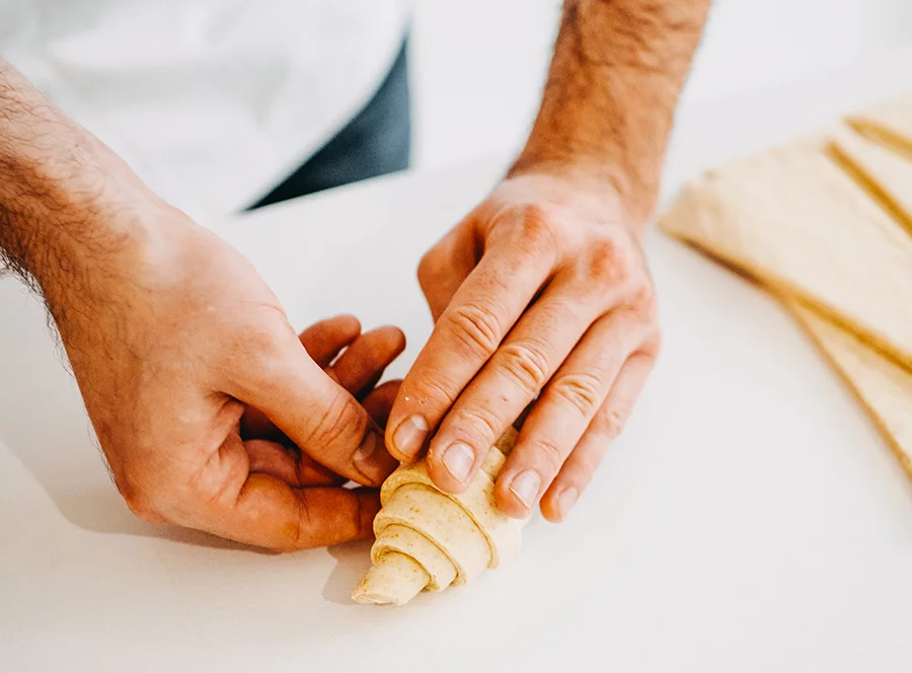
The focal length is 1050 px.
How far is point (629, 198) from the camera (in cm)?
45.1
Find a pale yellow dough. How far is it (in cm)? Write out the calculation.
Location: (437, 533)
Edges: (352, 596), (516, 436)
Span in pixels = sqrt((516 - 352)^2 + (596 - 436)^2) = 229 px
Real span: about 7.5 cm
Depth = focal length * real span / span in pixels = 1050 * 7.5 / 229 = 34.4 cm
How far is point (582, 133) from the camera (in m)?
0.457
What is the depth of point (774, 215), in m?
0.487
